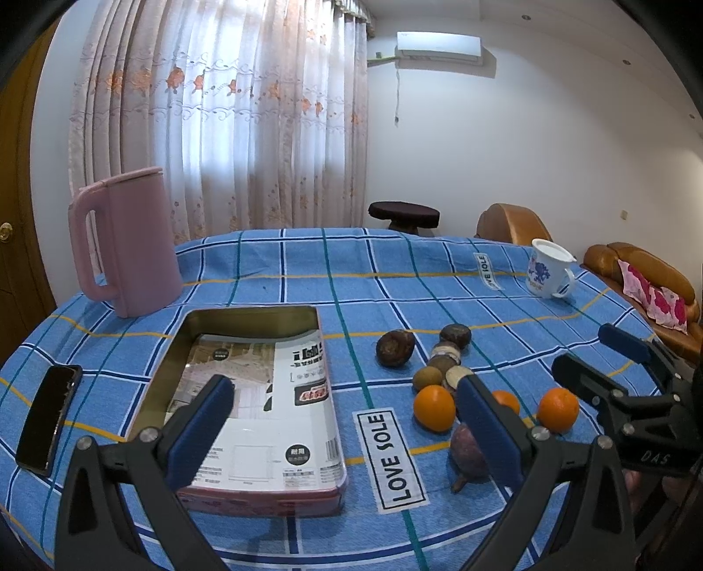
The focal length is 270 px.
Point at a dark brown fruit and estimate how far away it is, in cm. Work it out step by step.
Pixel: (394, 348)
Endpoints: (376, 348), (414, 348)
Apparent size = 414 − 376 = 38 px
Physical size ≈ 4.0 cm
Depth = focal length × physical size / apparent size = 270 × 4.0 / 38 = 28.4 cm
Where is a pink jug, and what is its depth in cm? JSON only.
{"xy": [130, 205], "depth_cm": 26.6}
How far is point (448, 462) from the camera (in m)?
0.173
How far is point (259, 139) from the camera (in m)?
1.206
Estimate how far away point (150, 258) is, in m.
0.317
